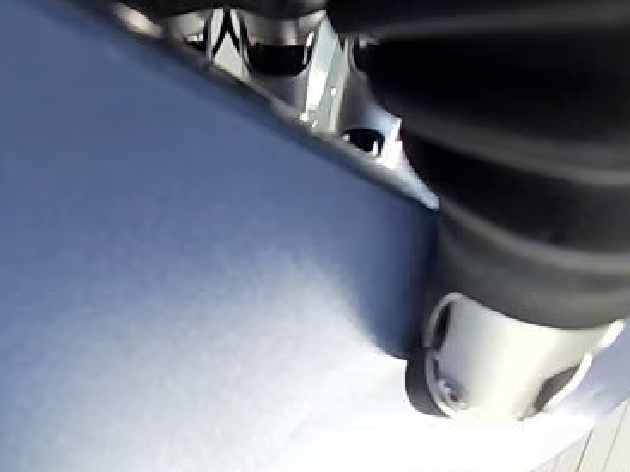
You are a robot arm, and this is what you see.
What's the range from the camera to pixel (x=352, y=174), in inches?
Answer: 3 in
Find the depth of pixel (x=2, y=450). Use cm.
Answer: 7 cm
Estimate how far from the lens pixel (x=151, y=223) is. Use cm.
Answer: 6 cm
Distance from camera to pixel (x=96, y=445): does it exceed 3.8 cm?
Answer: yes
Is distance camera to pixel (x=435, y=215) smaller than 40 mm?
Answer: no
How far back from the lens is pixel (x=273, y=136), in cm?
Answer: 6 cm
